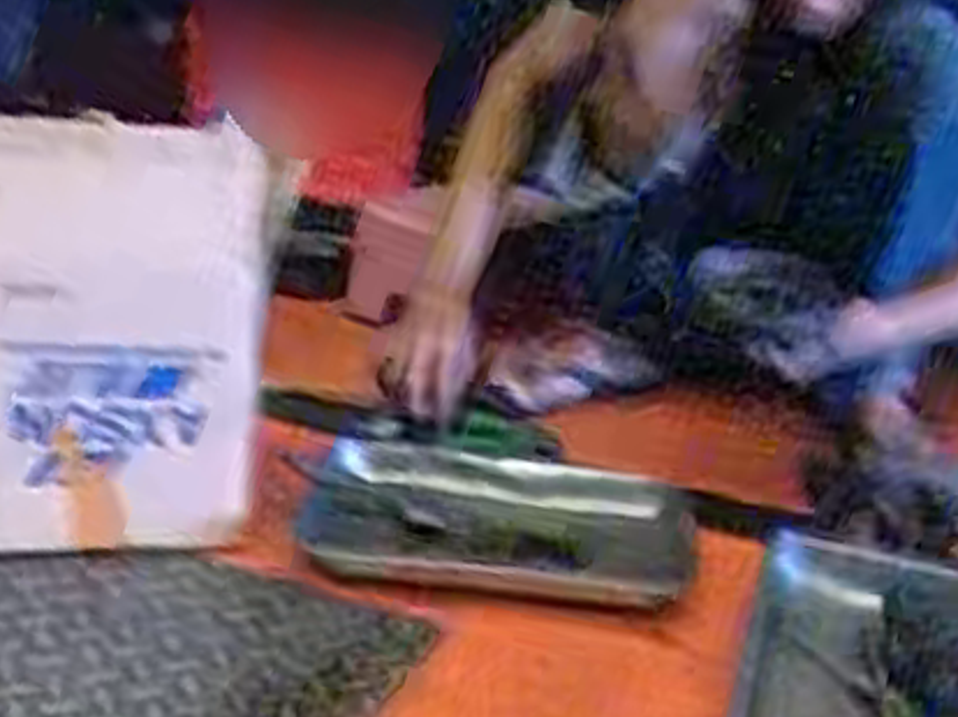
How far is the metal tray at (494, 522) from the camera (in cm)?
139.6
